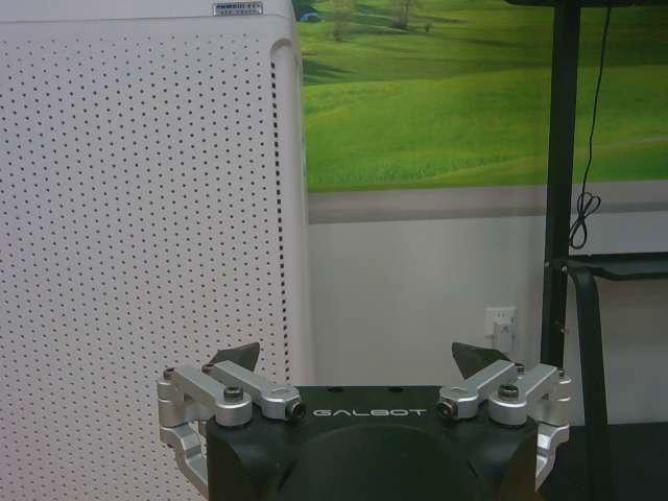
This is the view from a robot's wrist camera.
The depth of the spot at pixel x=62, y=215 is 24.3 in.
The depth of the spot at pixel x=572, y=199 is 44.3 in.
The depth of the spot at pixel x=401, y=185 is 44.3 in.
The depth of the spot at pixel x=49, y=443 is 26.6 in.
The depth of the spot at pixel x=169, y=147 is 23.8 in.
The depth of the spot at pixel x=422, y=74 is 42.6 in.
